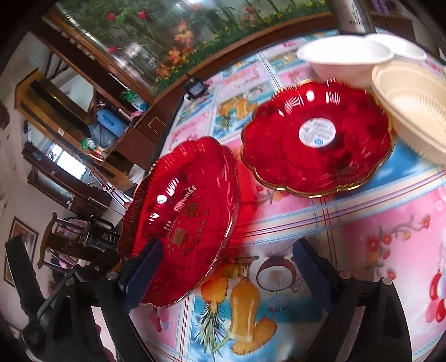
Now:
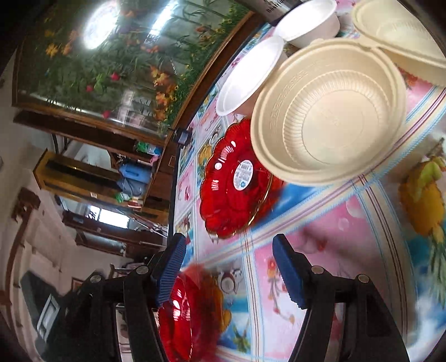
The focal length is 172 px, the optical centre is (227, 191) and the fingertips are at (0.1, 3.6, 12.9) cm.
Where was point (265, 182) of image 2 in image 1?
[357, 147]
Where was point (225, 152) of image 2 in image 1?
[292, 103]
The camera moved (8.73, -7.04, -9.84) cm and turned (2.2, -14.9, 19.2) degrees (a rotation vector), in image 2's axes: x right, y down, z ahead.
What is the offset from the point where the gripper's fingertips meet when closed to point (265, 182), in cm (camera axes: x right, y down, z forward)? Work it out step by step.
Same point in image 1: (357, 147)
Lens distortion: too large to triangulate
Depth by eye ≈ 19.3 cm
Right of the camera = (x - centre x) * depth / focal length = (265 - 227) * 19.3 / 172 = 4.3 cm
Down from the camera = (y - centre y) * depth / focal length = (182 - 191) * 19.3 / 172 = -1.0 cm
Offset = (right, down, depth) - fingertips = (4.3, -1.0, 19.3) - (0.1, 3.6, 12.9) = (4.2, -4.6, 6.4) cm
Between the fingers? no
